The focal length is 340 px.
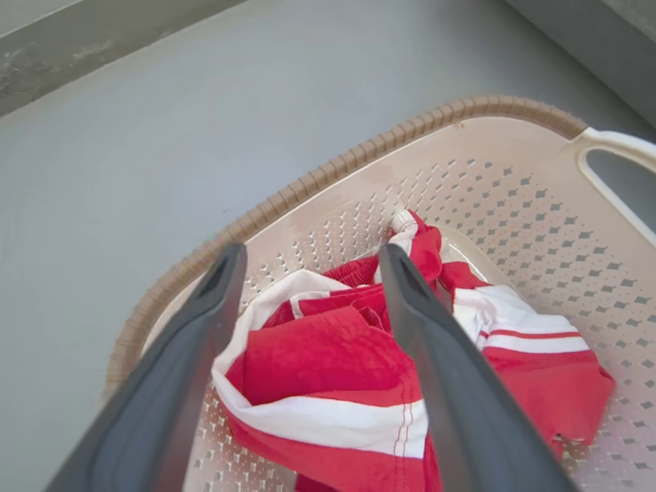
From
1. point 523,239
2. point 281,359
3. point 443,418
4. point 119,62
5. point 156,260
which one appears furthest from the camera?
point 119,62

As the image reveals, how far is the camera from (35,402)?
0.25 metres

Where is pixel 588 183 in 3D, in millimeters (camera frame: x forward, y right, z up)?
(200, 152, 37)

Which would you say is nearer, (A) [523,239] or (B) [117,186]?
(A) [523,239]

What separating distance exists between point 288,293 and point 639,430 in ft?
0.74

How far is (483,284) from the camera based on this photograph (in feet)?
0.87

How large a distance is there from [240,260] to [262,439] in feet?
0.47

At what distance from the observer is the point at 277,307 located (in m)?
0.23

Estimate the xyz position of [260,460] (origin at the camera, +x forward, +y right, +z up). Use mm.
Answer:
(225, -46, -146)

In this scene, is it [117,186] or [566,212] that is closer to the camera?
[566,212]

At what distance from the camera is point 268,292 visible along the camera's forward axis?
233 millimetres

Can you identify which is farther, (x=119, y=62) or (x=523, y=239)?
(x=119, y=62)

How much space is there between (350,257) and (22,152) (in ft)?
1.21

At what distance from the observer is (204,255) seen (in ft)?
0.49

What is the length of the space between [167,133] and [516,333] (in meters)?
0.36

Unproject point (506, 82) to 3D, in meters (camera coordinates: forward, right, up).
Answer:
(0.388, 0.206, 0.190)

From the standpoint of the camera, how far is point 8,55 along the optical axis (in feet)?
0.98

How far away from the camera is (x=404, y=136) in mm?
186

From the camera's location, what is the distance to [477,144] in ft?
0.70

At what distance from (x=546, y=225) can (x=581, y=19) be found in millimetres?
230

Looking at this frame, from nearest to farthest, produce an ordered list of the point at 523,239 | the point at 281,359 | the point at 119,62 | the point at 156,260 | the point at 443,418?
1. the point at 443,418
2. the point at 281,359
3. the point at 523,239
4. the point at 156,260
5. the point at 119,62

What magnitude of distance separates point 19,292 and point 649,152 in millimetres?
466

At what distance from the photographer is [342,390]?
7.46 inches
